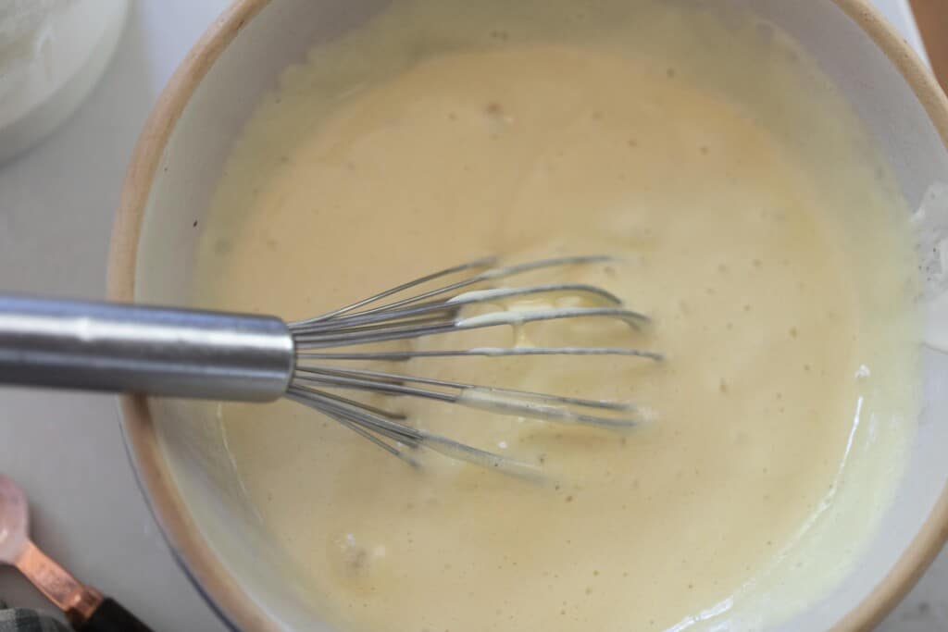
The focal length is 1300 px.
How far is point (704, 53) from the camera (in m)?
0.405
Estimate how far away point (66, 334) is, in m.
0.266
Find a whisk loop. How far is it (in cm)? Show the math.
Pixel: (448, 320)
Opposite edges: (294, 371), (659, 354)
Size in pixels = √((659 − 294)² + (371 − 354)²) = 365 px
Actual size ≈ 10.3 cm
Depth = focal length × actual size ÷ size in pixels = 1300 × 10.3 ÷ 365 = 36.7 cm
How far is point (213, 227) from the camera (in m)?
0.376
